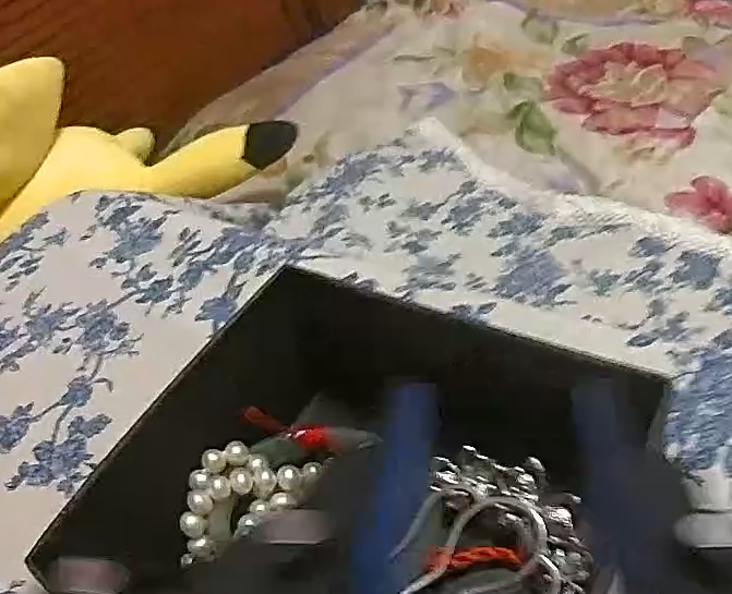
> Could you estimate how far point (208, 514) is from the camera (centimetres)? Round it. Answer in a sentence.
Point (208, 514) is at a depth of 19 centimetres.
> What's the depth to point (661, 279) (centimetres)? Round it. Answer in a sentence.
The distance from the camera to point (661, 279) is 59 centimetres.
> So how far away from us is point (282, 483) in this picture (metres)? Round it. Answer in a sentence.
The distance from the camera to point (282, 483) is 0.20 metres.
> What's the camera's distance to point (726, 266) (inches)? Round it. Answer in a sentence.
Relative to the camera, point (726, 266) sits at a depth of 23 inches.
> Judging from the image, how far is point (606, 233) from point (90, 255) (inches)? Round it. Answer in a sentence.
Between point (606, 233) and point (90, 255), the distance is 20 inches.
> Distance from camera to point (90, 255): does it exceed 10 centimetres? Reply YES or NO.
YES
